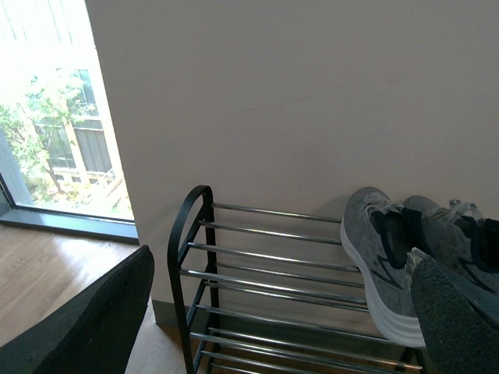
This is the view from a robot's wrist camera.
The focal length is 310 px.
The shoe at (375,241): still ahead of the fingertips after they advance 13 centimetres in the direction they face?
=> Yep.
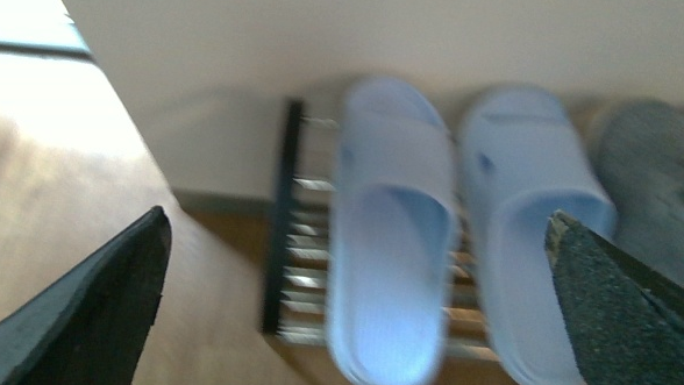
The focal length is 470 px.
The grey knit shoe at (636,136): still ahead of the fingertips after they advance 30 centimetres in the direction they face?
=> Nope.
